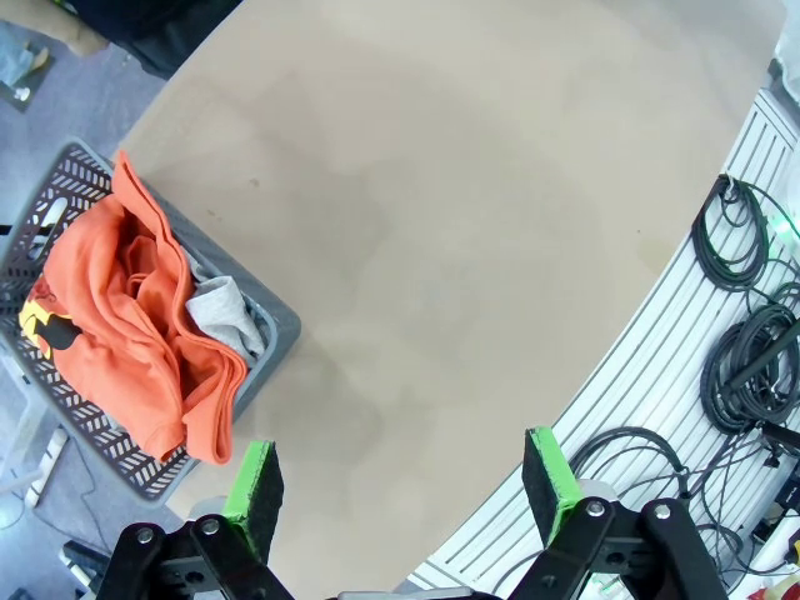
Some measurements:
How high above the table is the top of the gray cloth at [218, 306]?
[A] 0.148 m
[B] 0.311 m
A
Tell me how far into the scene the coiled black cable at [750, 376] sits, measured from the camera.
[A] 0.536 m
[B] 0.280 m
A
